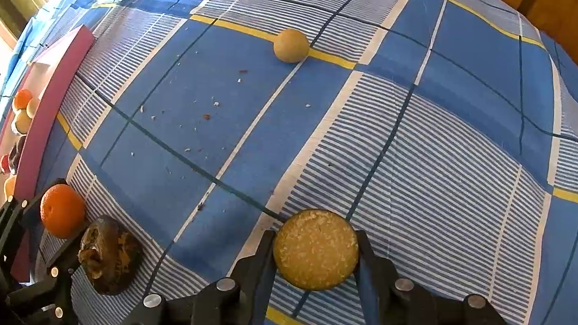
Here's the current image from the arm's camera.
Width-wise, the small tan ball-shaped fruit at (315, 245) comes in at 36 mm.
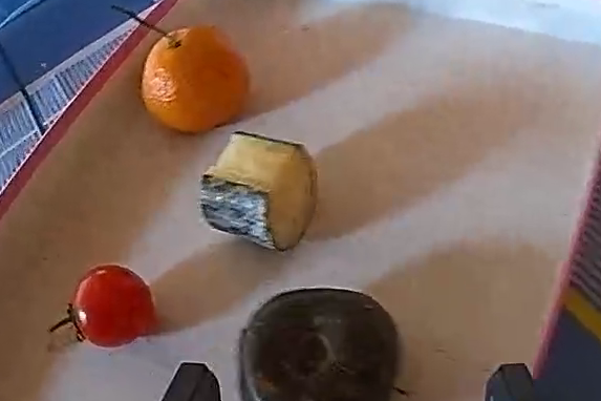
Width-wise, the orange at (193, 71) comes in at 40 mm.
